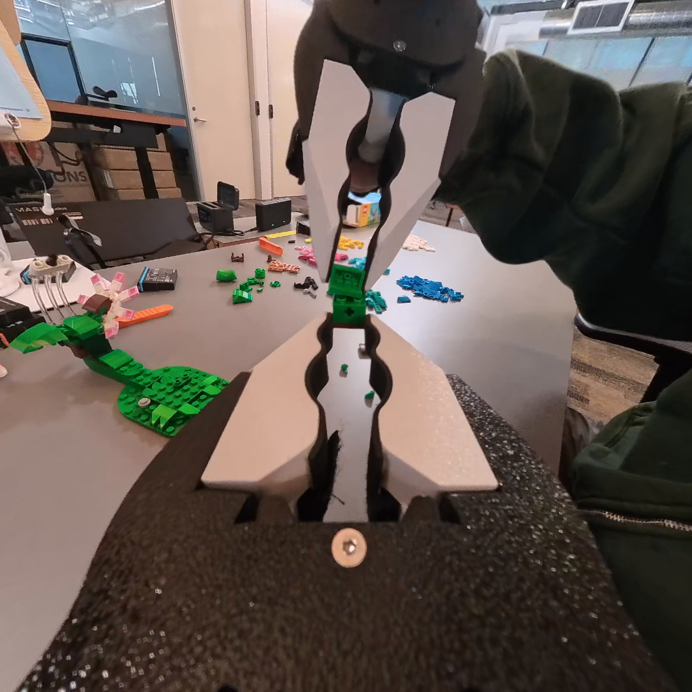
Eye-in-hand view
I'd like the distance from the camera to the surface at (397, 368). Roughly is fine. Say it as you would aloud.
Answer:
Ten centimetres.
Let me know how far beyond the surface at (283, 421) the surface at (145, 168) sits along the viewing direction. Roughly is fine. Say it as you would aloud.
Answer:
One hundred sixty-two centimetres.
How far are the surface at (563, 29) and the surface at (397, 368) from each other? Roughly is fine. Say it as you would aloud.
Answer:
Seven hundred thirty-two centimetres.
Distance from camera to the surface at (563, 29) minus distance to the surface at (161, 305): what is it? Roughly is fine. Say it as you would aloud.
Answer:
Four hundred ten centimetres.
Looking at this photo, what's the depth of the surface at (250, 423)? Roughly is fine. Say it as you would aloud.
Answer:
Eight centimetres.
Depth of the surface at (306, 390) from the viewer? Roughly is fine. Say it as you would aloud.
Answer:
Nine centimetres.
